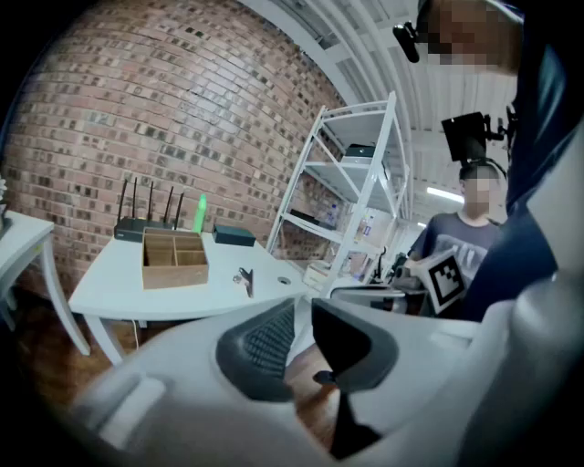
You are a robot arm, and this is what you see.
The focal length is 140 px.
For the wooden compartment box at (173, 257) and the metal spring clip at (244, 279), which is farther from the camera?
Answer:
the metal spring clip
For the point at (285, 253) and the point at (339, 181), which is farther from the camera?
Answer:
the point at (285, 253)
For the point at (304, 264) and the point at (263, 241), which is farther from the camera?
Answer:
the point at (304, 264)
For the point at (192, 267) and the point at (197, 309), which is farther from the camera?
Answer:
the point at (192, 267)
